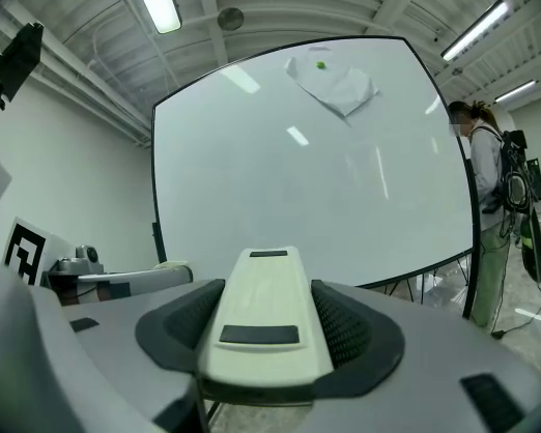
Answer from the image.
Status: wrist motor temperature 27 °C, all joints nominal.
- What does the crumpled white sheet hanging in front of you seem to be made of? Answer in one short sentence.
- It seems to be made of paper.
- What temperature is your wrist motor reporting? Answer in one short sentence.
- My wrist motor is reporting 27 °C.
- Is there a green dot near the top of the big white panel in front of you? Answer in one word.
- Yes
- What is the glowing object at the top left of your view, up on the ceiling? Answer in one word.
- Light
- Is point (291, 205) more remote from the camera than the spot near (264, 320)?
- Yes
